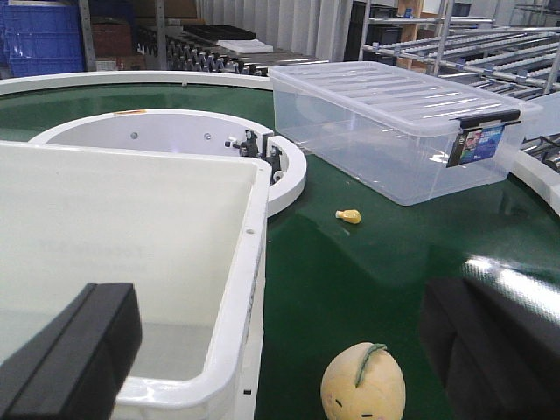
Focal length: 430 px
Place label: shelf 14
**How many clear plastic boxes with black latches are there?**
One

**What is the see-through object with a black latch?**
A clear plastic storage box

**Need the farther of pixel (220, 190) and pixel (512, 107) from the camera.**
That would be pixel (512, 107).

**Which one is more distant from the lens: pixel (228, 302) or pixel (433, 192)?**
Pixel (433, 192) is deeper.

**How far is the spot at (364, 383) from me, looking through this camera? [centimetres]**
Approximately 38.6 cm.

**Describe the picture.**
A gripper's dark fingers frame a dark green surface holding a white bin, a clear plastic storage box, a round cream object with a green strip and a small yellow item, with racks and blue crates behind.

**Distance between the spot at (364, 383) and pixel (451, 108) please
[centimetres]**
Around 66.8 cm.

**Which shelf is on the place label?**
Shelf 14

